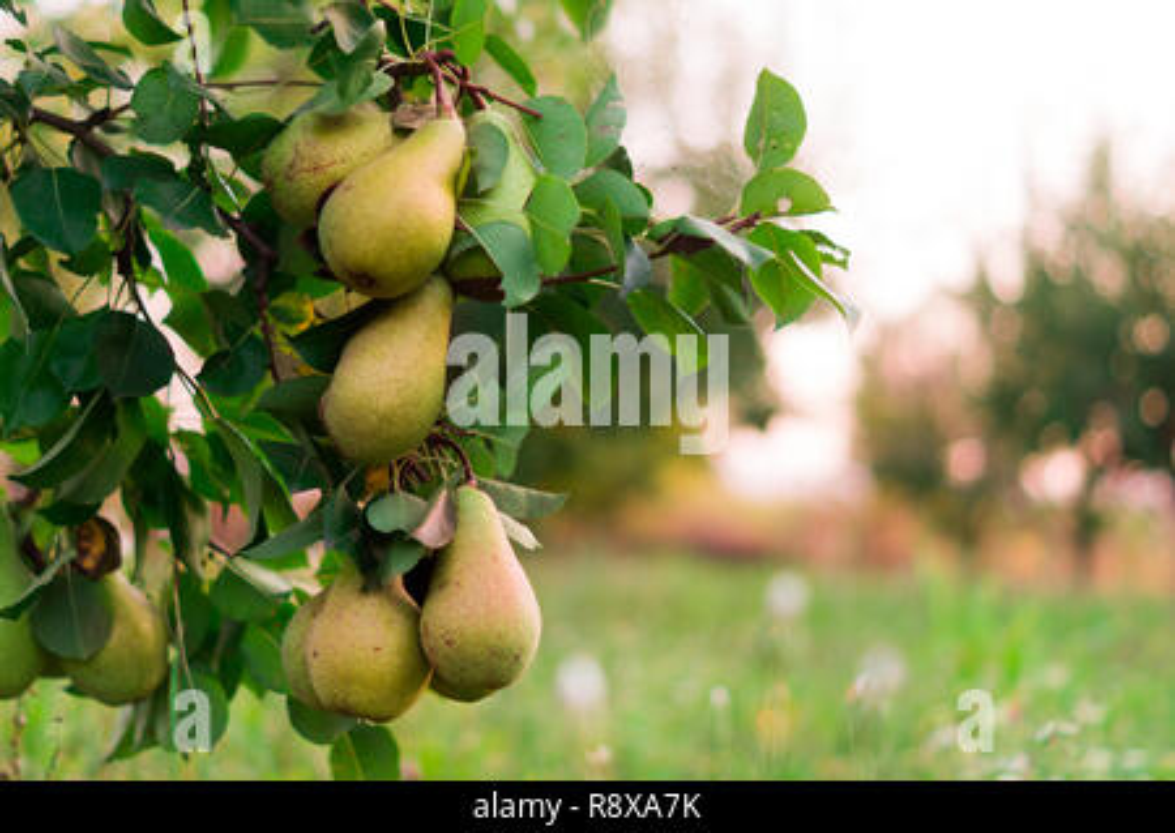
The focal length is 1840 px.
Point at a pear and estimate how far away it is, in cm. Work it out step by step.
Position in the image: (479, 607)
Endpoints: (479, 698), (481, 492)
Size in pixels = sqrt((481 - 479)^2 + (698 - 492)^2) = 206 px
Real size ≈ 9.7 cm
Distance from the camera = focal length * real size / size in pixels = 1840 * 9.7 / 206 = 86.6 cm
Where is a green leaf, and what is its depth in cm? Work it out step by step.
Position in the image: (244, 471)
Endpoints: (225, 421), (254, 536)
Size in pixels = sqrt((254 - 225)^2 + (536 - 421)^2) = 119 px
Real size ≈ 6.4 cm
Distance from the camera = focal length * real size / size in pixels = 1840 * 6.4 / 119 = 99.0 cm
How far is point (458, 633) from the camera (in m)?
0.862
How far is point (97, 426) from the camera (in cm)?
103.6
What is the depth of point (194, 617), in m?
1.180
